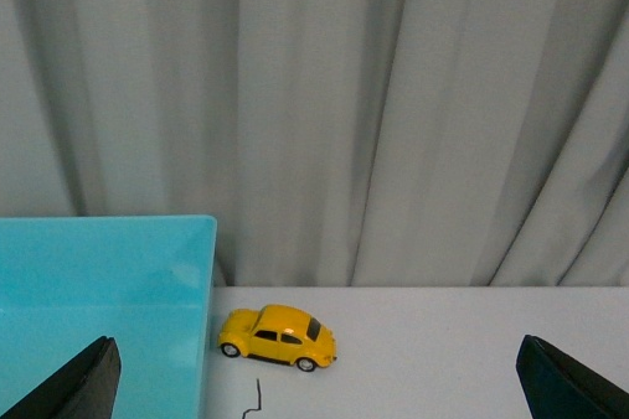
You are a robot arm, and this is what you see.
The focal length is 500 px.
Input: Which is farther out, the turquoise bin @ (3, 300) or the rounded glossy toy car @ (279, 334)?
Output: turquoise bin
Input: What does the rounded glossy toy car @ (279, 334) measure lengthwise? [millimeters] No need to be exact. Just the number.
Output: 102
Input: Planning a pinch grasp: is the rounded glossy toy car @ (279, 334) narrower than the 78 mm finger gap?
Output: Yep.
